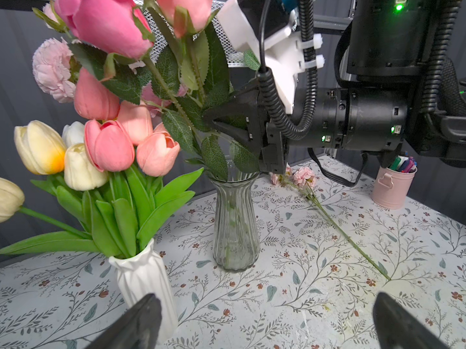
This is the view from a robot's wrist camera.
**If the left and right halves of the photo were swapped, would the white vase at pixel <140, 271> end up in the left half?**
no

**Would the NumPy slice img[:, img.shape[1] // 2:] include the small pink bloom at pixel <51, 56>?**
no

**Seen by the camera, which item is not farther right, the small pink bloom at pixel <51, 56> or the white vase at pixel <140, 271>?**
the small pink bloom

